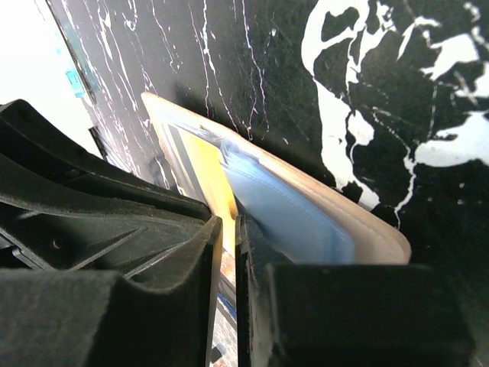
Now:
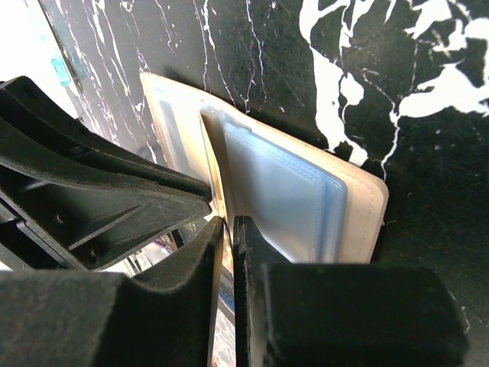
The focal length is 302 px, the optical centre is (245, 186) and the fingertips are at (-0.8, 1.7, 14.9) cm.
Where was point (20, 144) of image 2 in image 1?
[11, 175]
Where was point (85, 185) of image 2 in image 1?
[78, 213]
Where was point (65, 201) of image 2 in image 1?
[60, 226]
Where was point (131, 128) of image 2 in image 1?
[141, 142]
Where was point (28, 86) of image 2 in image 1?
[24, 110]
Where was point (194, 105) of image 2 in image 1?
[195, 130]
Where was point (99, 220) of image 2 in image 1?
[97, 244]
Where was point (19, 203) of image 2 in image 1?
[12, 233]
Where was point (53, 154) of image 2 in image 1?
[46, 181]
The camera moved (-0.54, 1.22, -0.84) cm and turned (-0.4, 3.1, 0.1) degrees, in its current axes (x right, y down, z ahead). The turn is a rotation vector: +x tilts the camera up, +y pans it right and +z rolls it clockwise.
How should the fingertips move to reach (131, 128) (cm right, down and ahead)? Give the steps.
In image 1: (141, 142)
Lens distortion: small
Without the rotation = (141, 142) rotated by (0.4, -3.1, -0.1) degrees = (122, 139)
Parallax in y = 139 - 128 = 11 px
Pixels from centre = 139 - 186 = -47 px
Depth = (focal length * move down - pixels from centre * move ahead) / parallax = (302 * 1.22 - (-47) * (-0.84)) / 11 = (368.44 - 39.48) / 11 = 328.96 / 11 = 29.9 cm
Right of the camera = (x - centre x) * depth / focal length = (131 - 245) * 29.9 / 302 = -11.3 cm
Down from the camera = (y - centre y) * depth / focal length = (128 - 186) * 29.9 / 302 = -5.7 cm
From the fingertips = (right, down, depth) - fingertips = (-11.3, -5.7, 29.9) - (-0.8, 1.7, 14.9) = (-10.5, -7.4, 15.0) cm
Between the fingers? no
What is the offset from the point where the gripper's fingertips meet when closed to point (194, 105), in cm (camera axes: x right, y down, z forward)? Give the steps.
In image 1: (195, 130)
Lens distortion: small
Without the rotation = (195, 130) rotated by (0.4, -3.1, -0.1) degrees = (178, 127)
Parallax in y = 127 - 105 = 22 px
Pixels from centre = 127 - 186 = -59 px
Depth = (focal length * move down - pixels from centre * move ahead) / parallax = (302 * 1.22 - (-59) * (-0.84)) / 22 = (368.44 - 49.56) / 22 = 318.88 / 22 = 14.5 cm
Right of the camera = (x - centre x) * depth / focal length = (194 - 245) * 14.5 / 302 = -2.4 cm
Down from the camera = (y - centre y) * depth / focal length = (105 - 186) * 14.5 / 302 = -3.9 cm
From the fingertips = (right, down, depth) - fingertips = (-2.4, -3.9, 14.5) - (-0.8, 1.7, 14.9) = (-1.6, -5.6, -0.4) cm
Between the fingers? no
